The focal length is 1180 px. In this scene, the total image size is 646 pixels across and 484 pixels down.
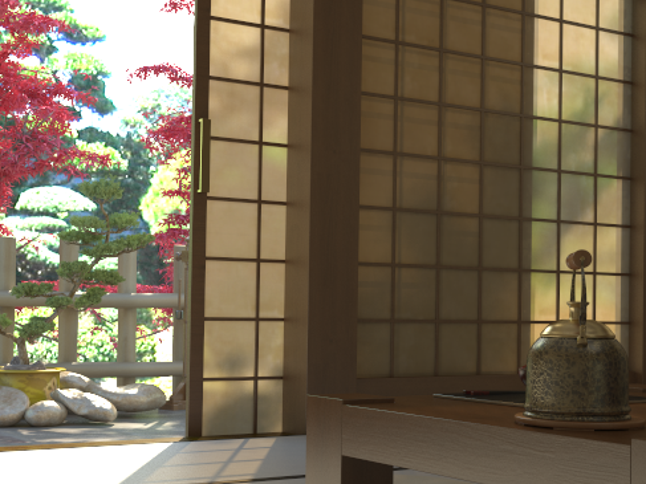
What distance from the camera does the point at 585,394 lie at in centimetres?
191

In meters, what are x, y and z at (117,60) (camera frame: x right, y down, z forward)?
(-1.95, -1.72, 11.19)

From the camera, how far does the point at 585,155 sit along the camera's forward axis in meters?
5.95

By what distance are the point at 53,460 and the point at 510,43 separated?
3042 mm

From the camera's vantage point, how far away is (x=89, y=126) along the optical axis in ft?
36.3

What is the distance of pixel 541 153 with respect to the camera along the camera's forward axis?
578 cm

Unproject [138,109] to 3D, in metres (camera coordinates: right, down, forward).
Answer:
(-1.76, -1.26, 11.25)

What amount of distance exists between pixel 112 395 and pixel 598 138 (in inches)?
116

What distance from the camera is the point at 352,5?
506 cm

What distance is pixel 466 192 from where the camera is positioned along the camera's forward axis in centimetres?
551

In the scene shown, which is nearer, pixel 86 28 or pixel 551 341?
pixel 551 341

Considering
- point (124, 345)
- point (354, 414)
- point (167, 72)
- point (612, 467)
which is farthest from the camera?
point (167, 72)

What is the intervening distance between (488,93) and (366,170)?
2.70 ft

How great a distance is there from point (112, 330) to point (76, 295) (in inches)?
156

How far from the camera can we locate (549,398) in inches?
76.1

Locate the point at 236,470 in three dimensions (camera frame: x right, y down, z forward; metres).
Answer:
(-0.28, 0.73, 3.77)

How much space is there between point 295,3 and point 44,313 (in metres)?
6.46

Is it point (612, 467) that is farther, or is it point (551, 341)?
point (551, 341)

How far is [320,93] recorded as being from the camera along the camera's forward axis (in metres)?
4.96

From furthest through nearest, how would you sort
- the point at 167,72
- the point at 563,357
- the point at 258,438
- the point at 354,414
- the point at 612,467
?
the point at 167,72
the point at 258,438
the point at 354,414
the point at 563,357
the point at 612,467

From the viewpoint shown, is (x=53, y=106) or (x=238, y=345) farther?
(x=53, y=106)

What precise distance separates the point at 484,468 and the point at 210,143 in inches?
120

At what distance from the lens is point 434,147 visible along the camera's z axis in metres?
5.41
